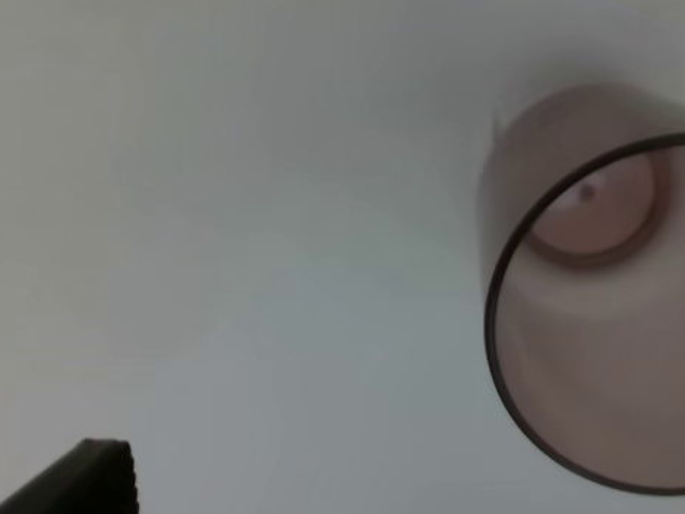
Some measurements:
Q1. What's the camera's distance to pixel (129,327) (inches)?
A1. It's roughly 10.5 in from the lens.

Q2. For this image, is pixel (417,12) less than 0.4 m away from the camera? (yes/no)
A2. Yes.

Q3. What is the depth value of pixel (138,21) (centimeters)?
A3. Somewhere near 23.9 cm.

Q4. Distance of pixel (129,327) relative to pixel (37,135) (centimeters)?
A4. ~6.0 cm

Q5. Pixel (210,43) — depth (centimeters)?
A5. Its depth is about 23.9 cm.

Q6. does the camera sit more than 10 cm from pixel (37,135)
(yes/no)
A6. Yes.

